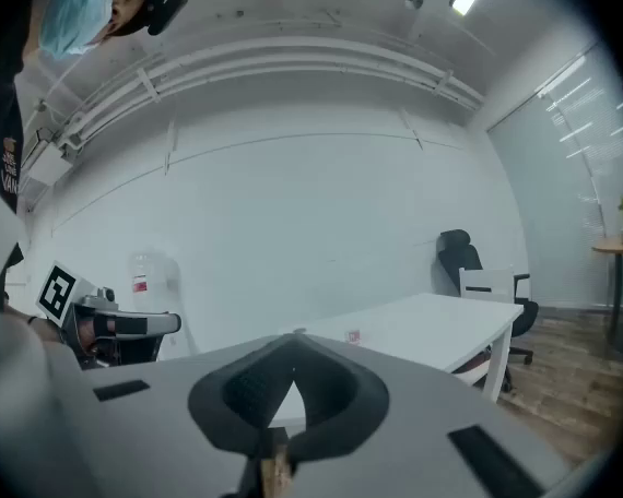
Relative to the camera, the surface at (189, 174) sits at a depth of 1.1 m.
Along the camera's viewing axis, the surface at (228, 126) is 1.2 m out.
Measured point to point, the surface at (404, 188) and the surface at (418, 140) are 0.7 m apart.
